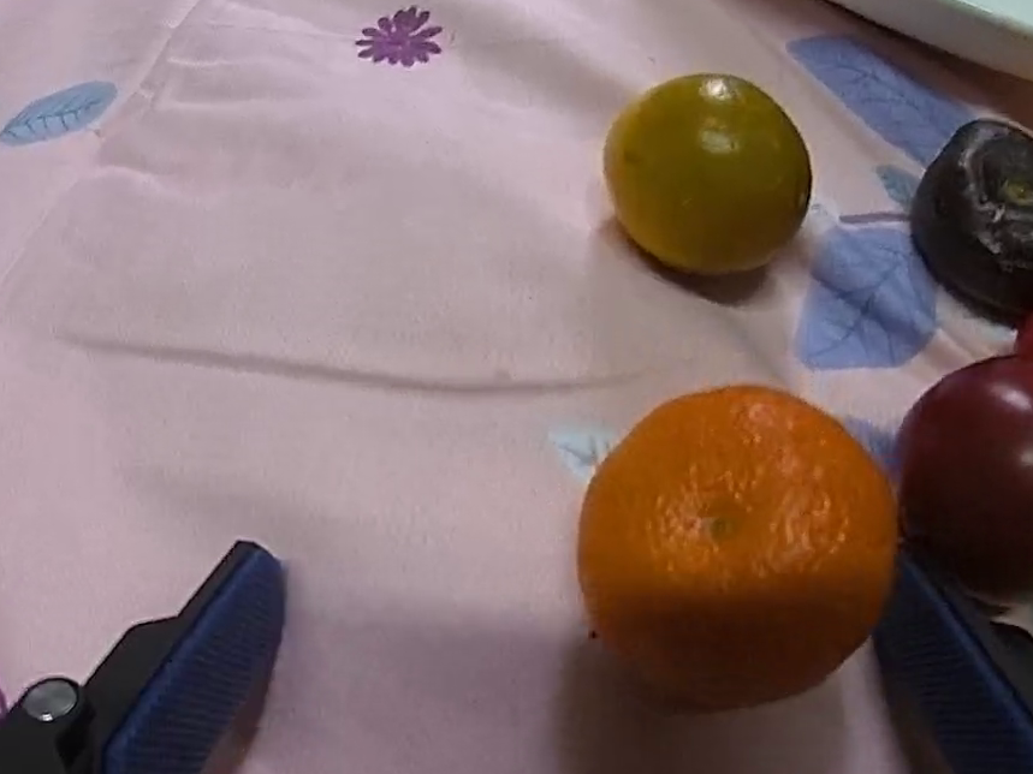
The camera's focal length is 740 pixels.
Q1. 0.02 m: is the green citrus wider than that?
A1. Yes.

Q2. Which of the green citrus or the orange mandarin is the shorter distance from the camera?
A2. The orange mandarin.

